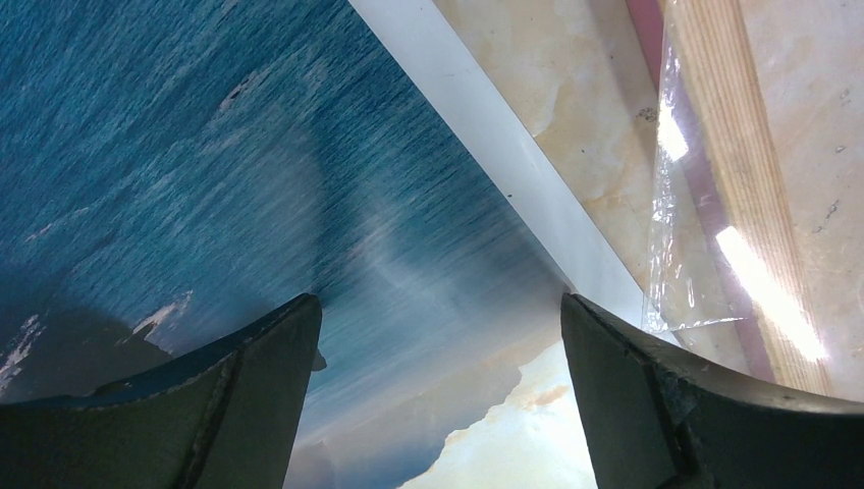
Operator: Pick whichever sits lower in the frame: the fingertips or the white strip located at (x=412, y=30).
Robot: The fingertips.
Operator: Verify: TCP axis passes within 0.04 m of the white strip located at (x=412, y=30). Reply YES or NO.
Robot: NO.
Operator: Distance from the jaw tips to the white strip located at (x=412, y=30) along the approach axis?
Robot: 3.6 cm.
